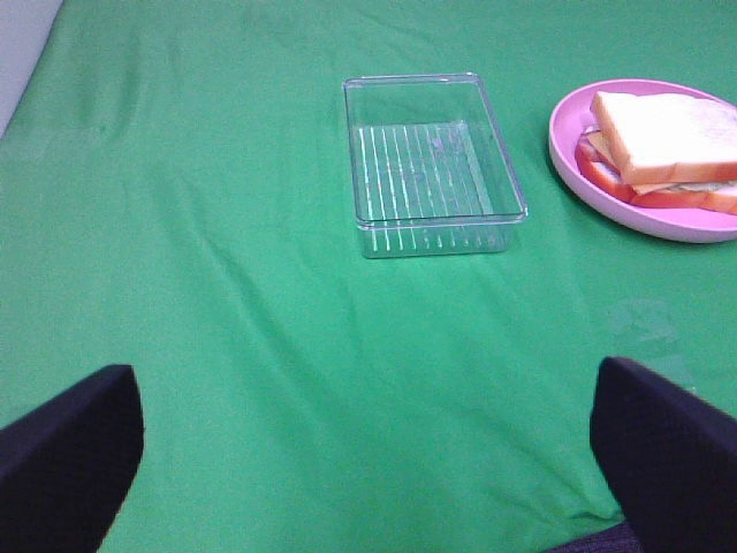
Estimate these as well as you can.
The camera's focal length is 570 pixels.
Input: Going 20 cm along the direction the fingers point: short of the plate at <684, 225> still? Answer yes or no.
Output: yes
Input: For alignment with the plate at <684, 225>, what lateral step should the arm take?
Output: 25.7 cm to the right
